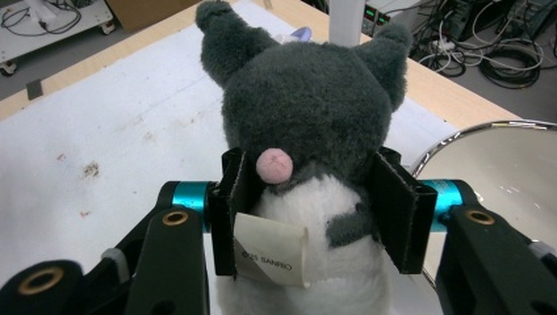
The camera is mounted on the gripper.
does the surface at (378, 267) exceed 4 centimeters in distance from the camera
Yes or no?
yes

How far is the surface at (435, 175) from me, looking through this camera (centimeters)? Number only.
19.7

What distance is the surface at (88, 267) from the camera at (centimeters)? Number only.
26.1

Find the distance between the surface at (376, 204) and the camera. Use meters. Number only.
0.088

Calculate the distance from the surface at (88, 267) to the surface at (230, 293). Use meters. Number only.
0.246

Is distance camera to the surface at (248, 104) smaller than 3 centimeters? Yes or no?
no

